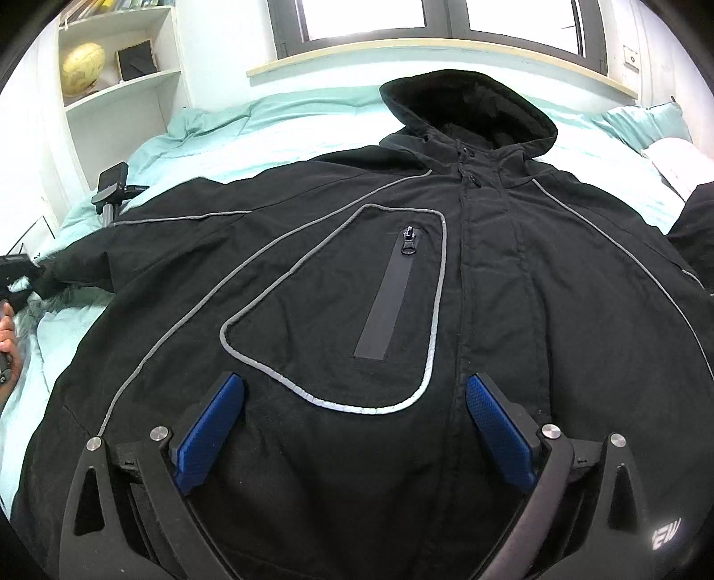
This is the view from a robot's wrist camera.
How far away does the spot at pixel (452, 397) sit from the point where this was shot? Report lengths in centimeters. Digits only.
=> 11.3
Can you see the chest pocket? Return a boolean.
=> True
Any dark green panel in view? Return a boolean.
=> False
Find the mint bed cover. Give the pixel, then the depth in centimeters. Answer 'None' if you can't see it.
=> (277, 130), 54.5 centimetres
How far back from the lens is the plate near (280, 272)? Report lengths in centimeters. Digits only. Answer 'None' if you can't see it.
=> None
